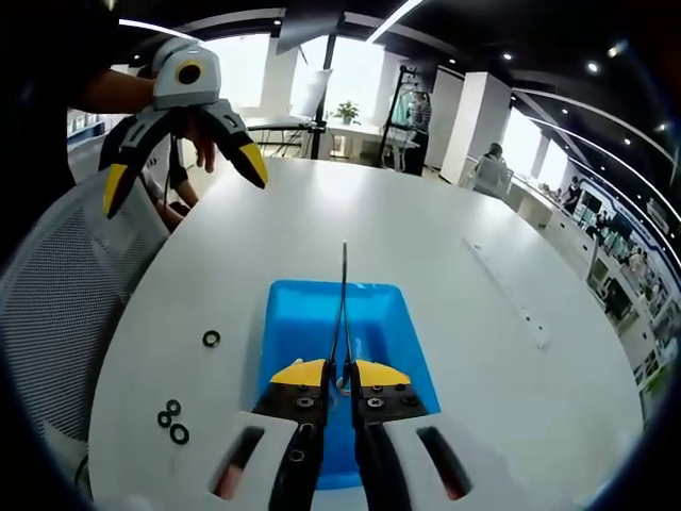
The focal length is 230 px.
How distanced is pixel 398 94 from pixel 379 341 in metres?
2.033

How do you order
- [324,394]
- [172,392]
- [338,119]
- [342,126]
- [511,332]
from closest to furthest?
[324,394]
[172,392]
[511,332]
[342,126]
[338,119]

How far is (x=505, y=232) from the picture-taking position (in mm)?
561

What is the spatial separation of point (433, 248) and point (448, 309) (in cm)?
14.7

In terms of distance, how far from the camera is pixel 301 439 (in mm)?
50

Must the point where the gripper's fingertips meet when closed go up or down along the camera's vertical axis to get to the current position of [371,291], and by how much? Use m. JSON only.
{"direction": "up", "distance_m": 0.033}

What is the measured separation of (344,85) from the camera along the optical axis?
3058mm

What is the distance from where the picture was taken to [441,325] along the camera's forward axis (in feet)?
0.827

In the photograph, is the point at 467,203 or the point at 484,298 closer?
the point at 484,298

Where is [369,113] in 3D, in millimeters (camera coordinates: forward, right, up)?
(3375, 500, 2636)

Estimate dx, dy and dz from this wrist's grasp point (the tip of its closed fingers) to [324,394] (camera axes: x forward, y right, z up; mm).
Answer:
(-49, -11, 10)

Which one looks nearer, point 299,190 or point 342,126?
point 299,190

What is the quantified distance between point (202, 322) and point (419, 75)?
6.797ft

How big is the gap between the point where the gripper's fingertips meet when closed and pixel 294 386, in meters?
0.055

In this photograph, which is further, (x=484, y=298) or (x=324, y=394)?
(x=484, y=298)

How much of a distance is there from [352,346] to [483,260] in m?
0.346

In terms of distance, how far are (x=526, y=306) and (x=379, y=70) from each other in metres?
4.337

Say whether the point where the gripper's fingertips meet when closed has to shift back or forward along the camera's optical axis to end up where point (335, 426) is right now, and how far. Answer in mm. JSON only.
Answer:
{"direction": "forward", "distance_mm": 21}

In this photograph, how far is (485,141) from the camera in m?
3.132

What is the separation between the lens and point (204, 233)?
31.6 centimetres

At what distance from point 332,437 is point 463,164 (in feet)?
14.406

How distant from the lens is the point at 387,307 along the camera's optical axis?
219 mm

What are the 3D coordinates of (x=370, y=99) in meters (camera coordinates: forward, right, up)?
(3.223, 0.515, 2.864)

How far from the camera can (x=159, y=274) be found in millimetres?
231

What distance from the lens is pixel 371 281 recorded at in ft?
0.969

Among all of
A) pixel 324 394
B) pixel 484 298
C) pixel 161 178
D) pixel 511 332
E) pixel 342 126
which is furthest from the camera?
pixel 342 126

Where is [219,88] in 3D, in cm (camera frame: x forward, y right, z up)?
(15.6, -12.7, 17.9)
